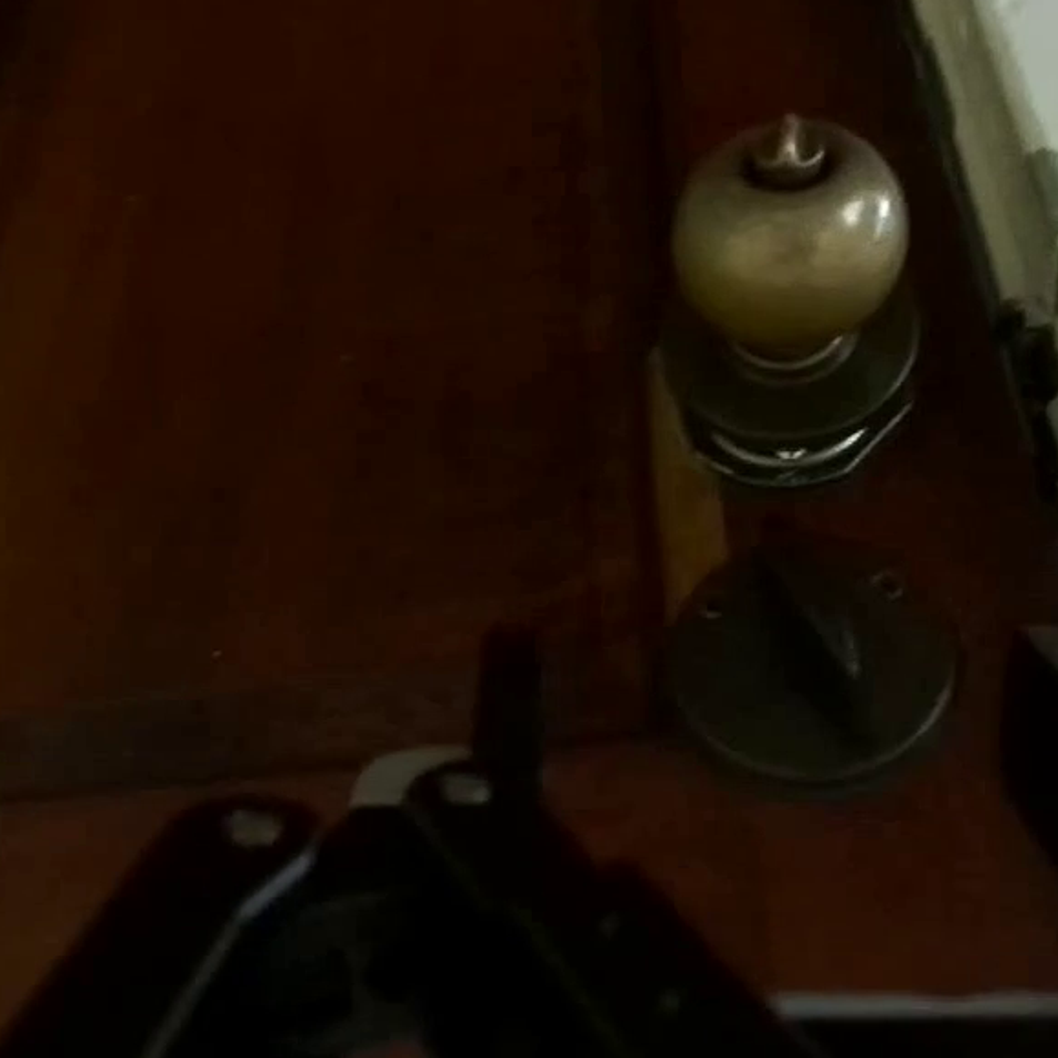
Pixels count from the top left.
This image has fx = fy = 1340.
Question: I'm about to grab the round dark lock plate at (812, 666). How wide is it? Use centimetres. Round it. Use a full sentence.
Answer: The breadth of the round dark lock plate at (812, 666) is about 6 cm.

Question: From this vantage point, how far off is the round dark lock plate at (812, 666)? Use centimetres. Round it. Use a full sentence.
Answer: Relative to the camera, the round dark lock plate at (812, 666) sits at a depth of 29 cm.

